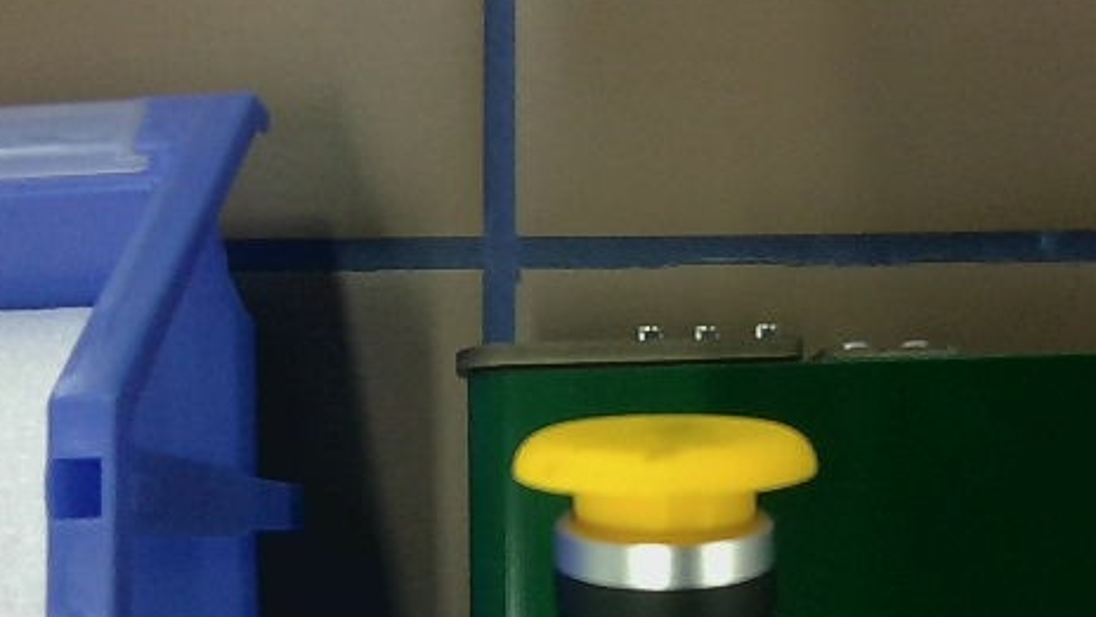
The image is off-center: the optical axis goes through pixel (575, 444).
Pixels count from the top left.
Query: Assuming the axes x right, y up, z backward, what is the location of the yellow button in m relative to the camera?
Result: 0.009, -0.004, -0.141
